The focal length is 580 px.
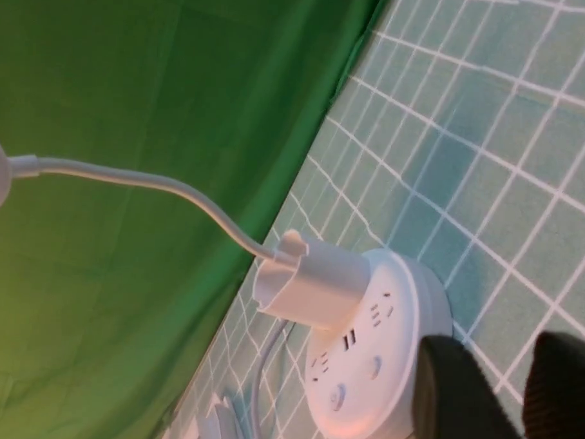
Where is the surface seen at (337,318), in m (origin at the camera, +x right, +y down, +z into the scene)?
(0.032, 0.071, 0.418)

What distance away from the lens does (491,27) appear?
0.423 m

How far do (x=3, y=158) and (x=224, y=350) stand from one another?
0.431m

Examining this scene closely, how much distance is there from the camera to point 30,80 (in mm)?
581

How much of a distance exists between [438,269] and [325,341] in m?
0.101

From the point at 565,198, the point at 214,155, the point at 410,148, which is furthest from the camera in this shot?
the point at 214,155

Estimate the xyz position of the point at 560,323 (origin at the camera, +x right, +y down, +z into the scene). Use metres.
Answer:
(0.133, 0.052, 0.298)

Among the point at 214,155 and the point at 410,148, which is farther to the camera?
the point at 214,155

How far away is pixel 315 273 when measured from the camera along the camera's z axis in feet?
1.278

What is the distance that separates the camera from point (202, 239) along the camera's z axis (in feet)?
2.270

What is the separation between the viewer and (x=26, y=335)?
71.0 cm

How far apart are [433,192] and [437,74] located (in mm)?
105

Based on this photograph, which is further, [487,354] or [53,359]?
[53,359]

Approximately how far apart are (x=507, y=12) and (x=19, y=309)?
60.7 centimetres

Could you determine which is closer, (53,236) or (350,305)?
(350,305)

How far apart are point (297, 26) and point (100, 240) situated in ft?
1.072

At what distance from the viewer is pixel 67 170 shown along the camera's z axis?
0.329 m

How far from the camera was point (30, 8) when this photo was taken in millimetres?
552

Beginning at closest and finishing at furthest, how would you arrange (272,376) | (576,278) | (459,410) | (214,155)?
1. (459,410)
2. (576,278)
3. (272,376)
4. (214,155)

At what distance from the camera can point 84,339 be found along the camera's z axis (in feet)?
2.388

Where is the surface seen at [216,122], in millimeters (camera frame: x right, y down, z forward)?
(-82, -106, 632)

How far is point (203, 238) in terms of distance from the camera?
69.1cm

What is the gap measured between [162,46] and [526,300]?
0.431 meters
